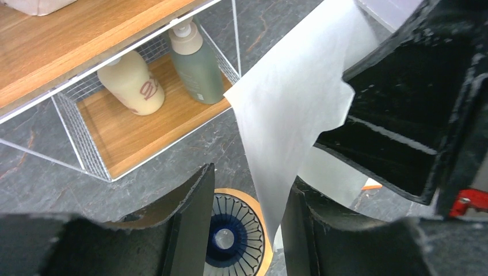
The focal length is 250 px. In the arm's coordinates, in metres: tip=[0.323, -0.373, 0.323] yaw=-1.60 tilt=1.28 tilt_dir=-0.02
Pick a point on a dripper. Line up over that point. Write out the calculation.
Dripper: pixel (229, 233)
Where the gripper would land: (251, 206)
Error right in the image ≈ -0.027 m
Error up in the image ≈ -0.030 m
Image right, in the arm's axes = (cos(yaw), sin(yaw)) = (cos(-1.60), sin(-1.60)) = (-0.029, -1.000)
Image up, in the arm's axes = (-sin(yaw), cos(yaw)) = (1.000, -0.029)
Move = error right * image right + error up * image up = -0.027 * (-0.029, -1.000) + (-0.030) * (1.000, -0.029) = (-0.029, 0.028) m
New position = tip + move = (0.323, -0.373) + (-0.029, 0.028) = (0.294, -0.345) m
Length of the move = sqrt((-0.029)^2 + 0.028^2) = 0.040 m
Lined up before moving (within 0.02 m)? 0.040 >= 0.02, so no
